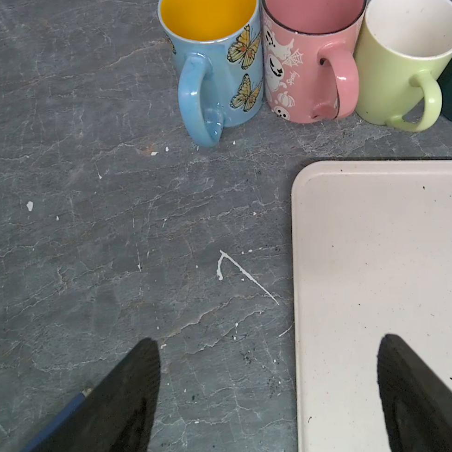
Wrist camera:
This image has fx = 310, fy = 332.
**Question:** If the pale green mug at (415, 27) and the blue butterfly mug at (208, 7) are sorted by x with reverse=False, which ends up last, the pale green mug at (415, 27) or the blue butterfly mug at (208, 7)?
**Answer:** the pale green mug

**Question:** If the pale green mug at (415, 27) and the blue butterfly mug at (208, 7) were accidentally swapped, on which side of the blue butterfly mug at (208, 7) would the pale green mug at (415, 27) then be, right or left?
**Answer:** left

